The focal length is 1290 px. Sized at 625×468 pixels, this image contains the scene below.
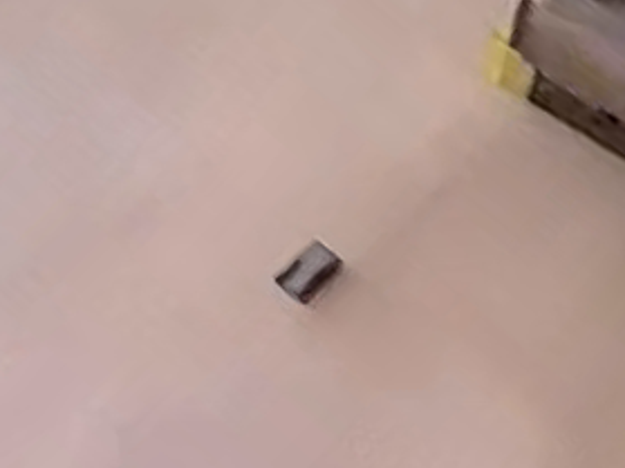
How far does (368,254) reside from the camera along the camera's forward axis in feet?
1.479

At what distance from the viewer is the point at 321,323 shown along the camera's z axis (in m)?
0.429

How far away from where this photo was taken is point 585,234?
445mm

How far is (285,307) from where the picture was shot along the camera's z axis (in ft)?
1.412

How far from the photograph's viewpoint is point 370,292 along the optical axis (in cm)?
44.0

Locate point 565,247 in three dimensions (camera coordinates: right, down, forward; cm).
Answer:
(8.7, 0.5, 44.3)

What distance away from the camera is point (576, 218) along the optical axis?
44.9 centimetres

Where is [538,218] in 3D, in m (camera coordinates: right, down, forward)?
(0.080, -0.005, 0.453)

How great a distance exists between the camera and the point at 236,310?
1.399 feet

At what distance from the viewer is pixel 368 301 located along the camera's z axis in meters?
0.437

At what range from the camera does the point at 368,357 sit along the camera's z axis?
1.392 ft

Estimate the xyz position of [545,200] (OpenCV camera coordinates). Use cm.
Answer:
(8.3, -1.2, 45.6)
